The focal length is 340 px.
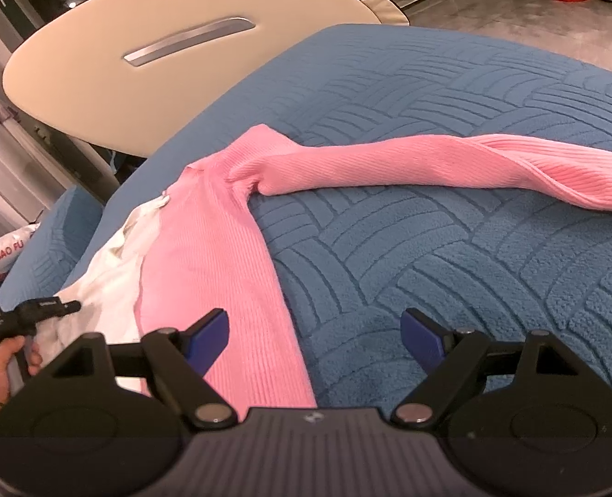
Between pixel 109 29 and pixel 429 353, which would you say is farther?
pixel 109 29

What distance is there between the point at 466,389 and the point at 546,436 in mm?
27

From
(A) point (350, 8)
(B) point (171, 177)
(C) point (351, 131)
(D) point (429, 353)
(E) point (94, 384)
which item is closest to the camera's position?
(E) point (94, 384)

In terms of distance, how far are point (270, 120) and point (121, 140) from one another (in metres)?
0.743

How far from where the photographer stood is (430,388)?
0.223 feet

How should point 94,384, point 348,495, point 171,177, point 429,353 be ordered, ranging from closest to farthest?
1. point 348,495
2. point 94,384
3. point 429,353
4. point 171,177

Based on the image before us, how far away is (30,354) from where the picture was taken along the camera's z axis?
313mm

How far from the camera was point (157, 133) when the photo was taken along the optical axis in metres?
0.948

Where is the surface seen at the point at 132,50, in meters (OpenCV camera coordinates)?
(-0.507, -0.573, 0.783)

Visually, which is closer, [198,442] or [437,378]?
[198,442]

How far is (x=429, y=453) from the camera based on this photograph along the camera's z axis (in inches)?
1.88

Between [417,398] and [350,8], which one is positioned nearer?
[417,398]

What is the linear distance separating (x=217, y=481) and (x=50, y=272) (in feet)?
2.866

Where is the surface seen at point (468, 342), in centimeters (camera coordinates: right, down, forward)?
(4.6, 2.7, 8.8)

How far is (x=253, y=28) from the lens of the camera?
819 millimetres

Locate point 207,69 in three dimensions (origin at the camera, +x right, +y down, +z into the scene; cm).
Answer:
(-28.6, -51.3, 86.7)

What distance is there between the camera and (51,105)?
81.7 centimetres

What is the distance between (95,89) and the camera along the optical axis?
82.5 centimetres

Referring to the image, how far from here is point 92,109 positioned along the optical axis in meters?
0.859

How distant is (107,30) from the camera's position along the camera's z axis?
72.7 centimetres

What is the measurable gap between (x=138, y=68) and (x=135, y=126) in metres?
0.183

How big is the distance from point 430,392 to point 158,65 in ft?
3.440
